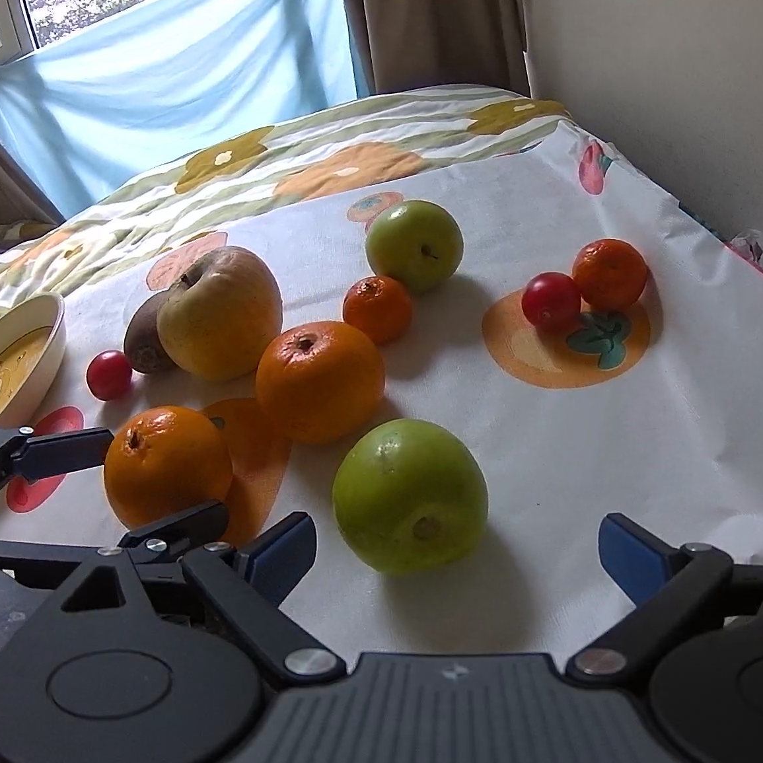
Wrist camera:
Prompt: Adding atmospheric haze in post, where far objects fade toward gray, which of the green fruit at (411, 486) or the kiwi would keep more of its original color?
Response: the green fruit

Prompt: If the two objects were actually the same size, which would look bigger in the image, the kiwi or the green fruit at (411, 486)?
Response: the green fruit

Prompt: Starting at the green fruit at (411, 486) in the picture, which horizontal direction leads toward the kiwi, left or right?
Response: left

Prompt: Suppose I rotate this shot 90° clockwise to make it portrait. Will the green fruit at (411, 486) sit lower or higher in the frame than the kiwi?
Response: lower

